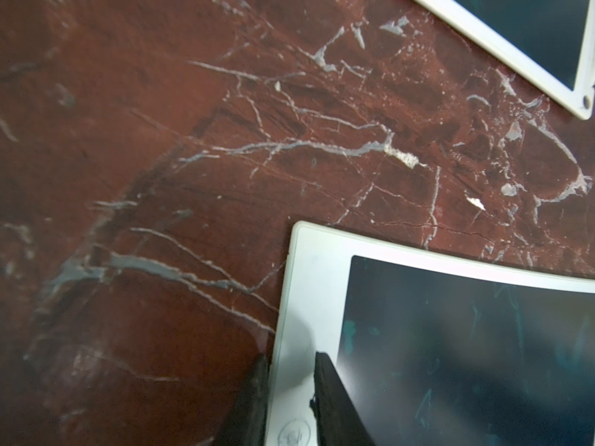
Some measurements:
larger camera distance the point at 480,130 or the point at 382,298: The point at 480,130.
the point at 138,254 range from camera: 8.2 cm.
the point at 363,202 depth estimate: 11.2 cm.
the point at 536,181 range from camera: 15.6 cm.
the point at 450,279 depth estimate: 12.6 cm.
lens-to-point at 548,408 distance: 15.6 cm.
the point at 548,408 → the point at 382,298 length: 14.3 cm.
